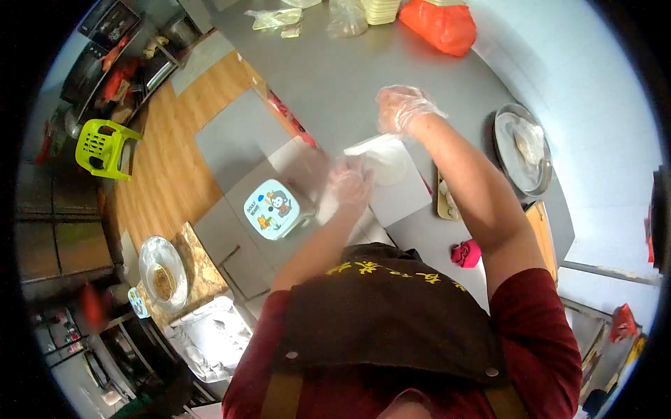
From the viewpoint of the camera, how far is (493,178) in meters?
0.210

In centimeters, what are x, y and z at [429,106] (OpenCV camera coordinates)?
(11.6, -14.9, 23.7)

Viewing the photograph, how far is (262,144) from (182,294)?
3.371ft

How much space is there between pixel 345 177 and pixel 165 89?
244.4 centimetres

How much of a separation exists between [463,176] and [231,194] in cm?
146.3

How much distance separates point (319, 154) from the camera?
4.186 feet

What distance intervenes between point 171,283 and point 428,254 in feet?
3.546

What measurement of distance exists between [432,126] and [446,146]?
30mm

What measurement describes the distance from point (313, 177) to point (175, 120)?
1.426m

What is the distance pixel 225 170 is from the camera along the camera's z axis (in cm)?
135.3

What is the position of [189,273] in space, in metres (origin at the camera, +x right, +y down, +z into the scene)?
(-0.722, 0.259, 0.810)

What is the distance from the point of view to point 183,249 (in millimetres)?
802

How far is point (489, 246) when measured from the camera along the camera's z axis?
22.5 cm

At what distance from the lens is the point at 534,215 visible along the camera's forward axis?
534mm

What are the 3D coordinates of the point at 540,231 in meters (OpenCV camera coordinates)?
(0.729, 0.046, 0.529)

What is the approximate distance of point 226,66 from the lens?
1.216 meters

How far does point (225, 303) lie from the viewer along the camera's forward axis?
0.778 m

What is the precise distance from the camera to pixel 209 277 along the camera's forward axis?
0.809 m
